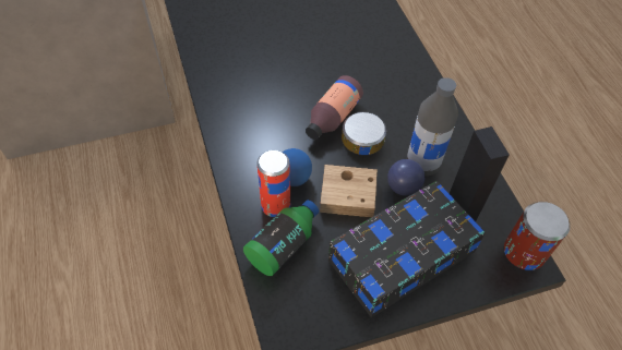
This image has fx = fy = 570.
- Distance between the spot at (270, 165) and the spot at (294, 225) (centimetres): 10.7
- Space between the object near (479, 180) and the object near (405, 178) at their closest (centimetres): 4.9
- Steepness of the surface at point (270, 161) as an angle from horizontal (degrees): 0
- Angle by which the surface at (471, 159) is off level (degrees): 90
